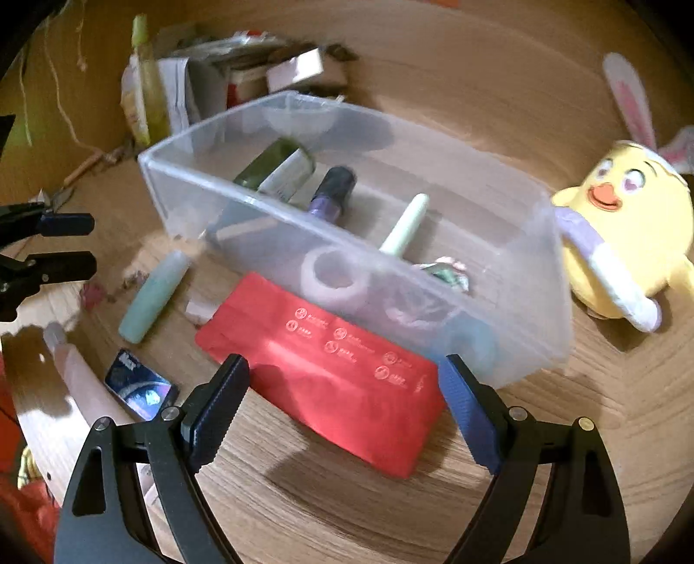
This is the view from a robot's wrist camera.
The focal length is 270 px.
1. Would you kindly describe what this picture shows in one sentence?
A gripper is open around a red packet on a wooden table, beside a clear plastic bin holding a few small items, with a plush toy and assorted clutter nearby.
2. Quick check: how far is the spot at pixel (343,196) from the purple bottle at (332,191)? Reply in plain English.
Straight-line distance, the spot at pixel (343,196) to the purple bottle at (332,191): 0.009m.
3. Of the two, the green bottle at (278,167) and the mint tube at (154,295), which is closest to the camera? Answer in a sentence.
Between the green bottle at (278,167) and the mint tube at (154,295), the one closer to the camera is the mint tube.
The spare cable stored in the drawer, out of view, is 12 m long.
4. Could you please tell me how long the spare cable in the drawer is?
The spare cable is 12 m long.
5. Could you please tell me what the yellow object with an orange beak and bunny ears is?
A plush chick toy
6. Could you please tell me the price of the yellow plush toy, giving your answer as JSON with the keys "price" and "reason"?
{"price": null, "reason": "The price of the toy can't be told from the photo."}
